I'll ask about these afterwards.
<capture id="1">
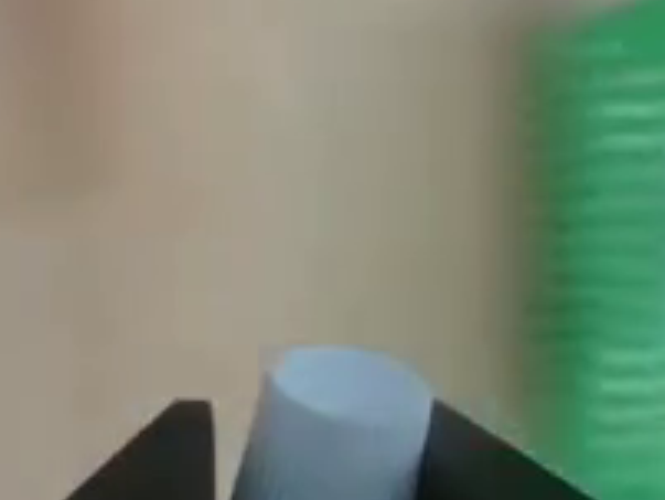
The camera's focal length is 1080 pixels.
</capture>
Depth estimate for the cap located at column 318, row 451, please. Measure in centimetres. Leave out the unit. 9
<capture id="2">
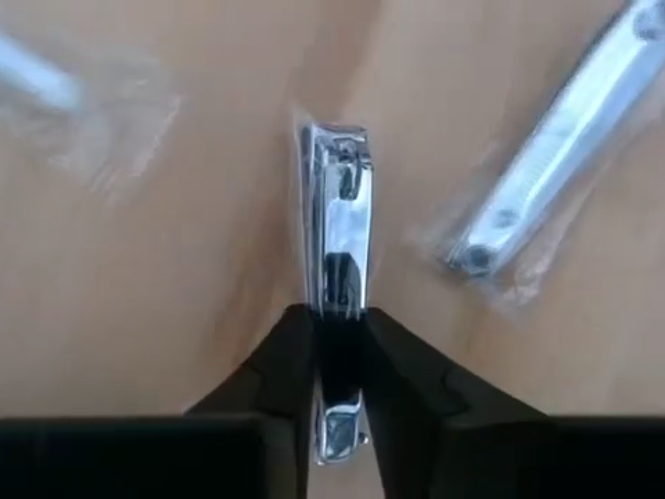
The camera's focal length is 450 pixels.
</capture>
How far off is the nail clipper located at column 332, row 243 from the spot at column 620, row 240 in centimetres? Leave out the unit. 9
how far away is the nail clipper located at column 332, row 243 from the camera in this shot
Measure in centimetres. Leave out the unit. 10
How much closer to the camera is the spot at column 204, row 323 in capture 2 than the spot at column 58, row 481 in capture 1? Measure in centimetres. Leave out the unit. 10
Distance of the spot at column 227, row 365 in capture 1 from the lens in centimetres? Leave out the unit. 24
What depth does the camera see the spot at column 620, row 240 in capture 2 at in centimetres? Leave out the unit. 13
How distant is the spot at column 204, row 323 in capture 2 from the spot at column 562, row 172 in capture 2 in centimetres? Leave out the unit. 10
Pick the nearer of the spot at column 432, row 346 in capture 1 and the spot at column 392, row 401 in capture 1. spot at column 392, row 401 in capture 1
